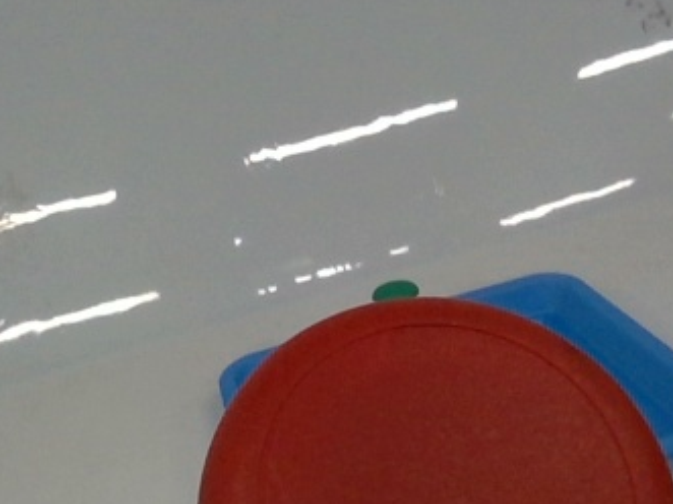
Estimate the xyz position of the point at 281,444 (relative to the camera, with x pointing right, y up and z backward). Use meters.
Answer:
(-0.005, -0.015, -0.065)

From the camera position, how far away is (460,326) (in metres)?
0.07

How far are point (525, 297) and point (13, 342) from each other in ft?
1.62

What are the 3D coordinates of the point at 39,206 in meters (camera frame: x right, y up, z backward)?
(-0.294, 0.045, -0.811)

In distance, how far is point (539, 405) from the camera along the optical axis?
65 mm

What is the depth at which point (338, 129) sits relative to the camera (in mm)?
866

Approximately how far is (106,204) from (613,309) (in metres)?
0.49

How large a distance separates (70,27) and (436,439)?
833 mm

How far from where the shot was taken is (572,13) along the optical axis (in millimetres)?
920

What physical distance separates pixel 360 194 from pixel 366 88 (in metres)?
0.11

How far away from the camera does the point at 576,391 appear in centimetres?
6.6

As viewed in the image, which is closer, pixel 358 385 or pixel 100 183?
pixel 358 385

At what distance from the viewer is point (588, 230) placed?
879 mm

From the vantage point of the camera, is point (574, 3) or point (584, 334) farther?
point (574, 3)

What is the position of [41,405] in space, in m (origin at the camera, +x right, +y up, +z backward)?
(-0.273, -0.142, -0.745)

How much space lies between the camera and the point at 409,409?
6.6 cm

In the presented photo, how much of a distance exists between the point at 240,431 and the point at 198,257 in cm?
78.2

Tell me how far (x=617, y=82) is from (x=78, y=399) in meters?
0.66

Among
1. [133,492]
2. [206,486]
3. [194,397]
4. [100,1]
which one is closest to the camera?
[206,486]

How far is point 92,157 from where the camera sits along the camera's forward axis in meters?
0.82

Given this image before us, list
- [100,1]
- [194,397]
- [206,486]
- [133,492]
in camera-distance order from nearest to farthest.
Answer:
[206,486] < [133,492] < [194,397] < [100,1]

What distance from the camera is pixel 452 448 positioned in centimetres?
6.4

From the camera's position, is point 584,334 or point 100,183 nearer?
point 584,334
